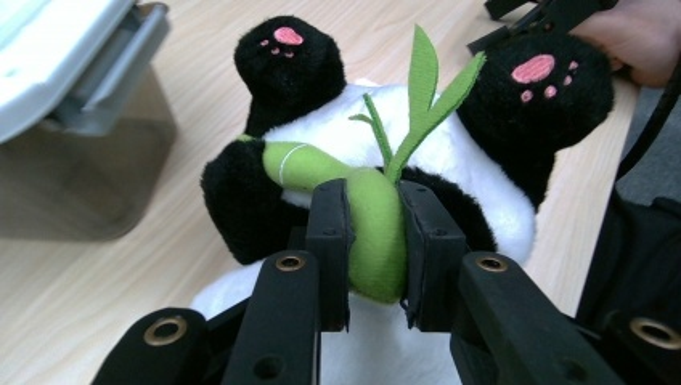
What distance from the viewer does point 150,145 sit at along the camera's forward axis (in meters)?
0.265

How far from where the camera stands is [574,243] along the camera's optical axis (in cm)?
24.4

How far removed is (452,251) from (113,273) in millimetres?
249

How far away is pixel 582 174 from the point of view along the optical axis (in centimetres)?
27.6

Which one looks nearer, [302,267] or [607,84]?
[302,267]

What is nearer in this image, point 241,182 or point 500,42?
point 241,182

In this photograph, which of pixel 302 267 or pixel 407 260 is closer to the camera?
pixel 302 267

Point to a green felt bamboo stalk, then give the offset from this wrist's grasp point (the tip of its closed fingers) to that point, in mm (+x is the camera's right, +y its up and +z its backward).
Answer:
(375,223), offset (0, -1, 18)

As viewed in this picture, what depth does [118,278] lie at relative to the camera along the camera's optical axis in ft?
0.783

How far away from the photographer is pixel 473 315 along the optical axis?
2.61 inches

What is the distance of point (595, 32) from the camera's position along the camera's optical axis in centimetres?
29.6

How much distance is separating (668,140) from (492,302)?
1470 mm

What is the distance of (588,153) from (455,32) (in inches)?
7.48

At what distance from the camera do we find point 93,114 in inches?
6.57

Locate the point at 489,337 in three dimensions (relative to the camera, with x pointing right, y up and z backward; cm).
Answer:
(2.5, -2.5, -5.9)

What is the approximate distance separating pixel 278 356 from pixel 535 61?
0.432ft

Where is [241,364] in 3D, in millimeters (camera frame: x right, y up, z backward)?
(-14, -24, -48)

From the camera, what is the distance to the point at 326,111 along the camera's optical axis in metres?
0.163
